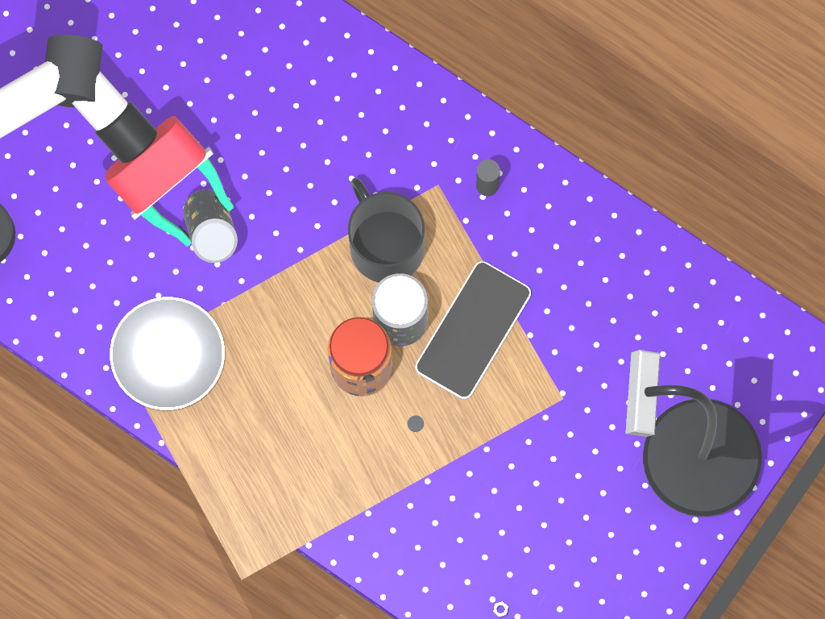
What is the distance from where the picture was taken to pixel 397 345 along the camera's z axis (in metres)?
4.168

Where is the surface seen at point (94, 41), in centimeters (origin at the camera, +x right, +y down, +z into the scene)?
(-36.3, -30.6, 394.2)

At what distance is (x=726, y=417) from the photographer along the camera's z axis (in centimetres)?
413.9

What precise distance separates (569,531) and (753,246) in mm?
1088

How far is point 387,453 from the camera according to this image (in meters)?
4.151

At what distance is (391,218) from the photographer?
420.4 cm

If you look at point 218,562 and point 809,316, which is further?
point 218,562

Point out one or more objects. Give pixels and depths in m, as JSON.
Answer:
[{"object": "coin", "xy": [415, 423], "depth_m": 4.156}, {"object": "can", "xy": [209, 227], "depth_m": 3.964}]

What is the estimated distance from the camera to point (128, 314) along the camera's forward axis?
4158 mm

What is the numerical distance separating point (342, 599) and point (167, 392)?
929 millimetres

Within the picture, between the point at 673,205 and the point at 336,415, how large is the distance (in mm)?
1110

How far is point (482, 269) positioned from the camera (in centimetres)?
418.6

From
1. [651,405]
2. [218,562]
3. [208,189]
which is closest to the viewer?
[651,405]

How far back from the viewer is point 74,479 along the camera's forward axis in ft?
16.563

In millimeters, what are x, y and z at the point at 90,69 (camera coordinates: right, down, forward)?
(-367, -273, 3934)

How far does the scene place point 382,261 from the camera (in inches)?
165.08

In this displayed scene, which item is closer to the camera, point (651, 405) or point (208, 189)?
point (651, 405)

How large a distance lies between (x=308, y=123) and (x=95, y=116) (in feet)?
1.199
